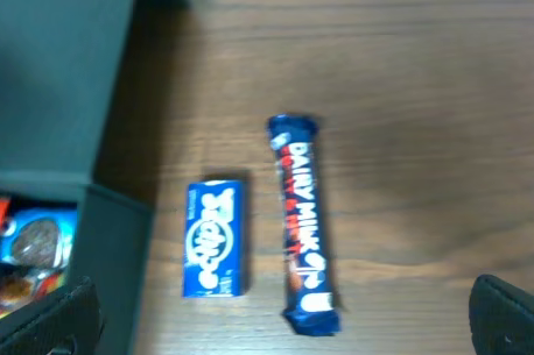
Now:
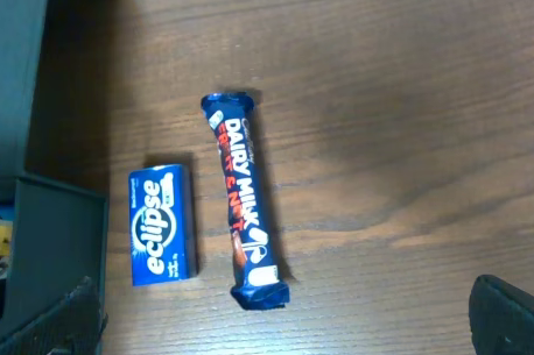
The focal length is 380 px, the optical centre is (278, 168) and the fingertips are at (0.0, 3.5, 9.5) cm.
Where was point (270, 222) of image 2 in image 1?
[326, 248]
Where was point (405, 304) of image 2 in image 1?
[454, 346]
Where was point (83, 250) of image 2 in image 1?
[128, 257]
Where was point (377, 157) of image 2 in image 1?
[434, 195]
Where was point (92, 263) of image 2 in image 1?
[135, 270]
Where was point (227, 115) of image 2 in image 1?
[294, 138]
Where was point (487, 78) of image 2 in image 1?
out of view
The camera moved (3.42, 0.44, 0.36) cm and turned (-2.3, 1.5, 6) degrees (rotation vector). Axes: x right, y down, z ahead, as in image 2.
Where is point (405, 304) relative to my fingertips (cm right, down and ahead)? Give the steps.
Same point in image 1: (454, 346)
Lens distortion: small
With the camera's turn undone = (454, 346) rotated by (2.3, -1.5, -6) degrees = (456, 308)
Shift in x = 456 − 405 = 51 px
Pixels from centre = 456 − 278 = 178 px
Depth = (focal length × move right − pixels from centre × move ahead) ÷ shift = (380 × 3.42 − 178 × 0.36) ÷ 51 = (1299.6 − 64.08) ÷ 51 = 1235.52 ÷ 51 = 24.2 cm
Right of the camera = (x − centre x) × depth ÷ focal length = (405 − 278) × 24.2 ÷ 380 = 8.1 cm
Down from the camera = (y − centre y) × depth ÷ focal length = (304 − 168) × 24.2 ÷ 380 = 8.7 cm
From the fingertips = (right, down, depth) − fingertips = (8.1, 8.7, 24.2) − (0.0, 3.5, 9.5) = (8.1, 5.2, 14.7) cm
Between the fingers? no
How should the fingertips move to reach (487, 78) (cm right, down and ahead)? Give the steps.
Same point in image 1: out of view, so can't triangulate
Depth ≈ 25.7 cm
Right of the camera ≈ 14.3 cm
Down from the camera ≈ -6.1 cm
From the fingertips = (right, down, depth) − fingertips = (14.3, -6.1, 25.7) − (0.0, 3.5, 9.5) = (14.3, -9.6, 16.2) cm
Between the fingers? no
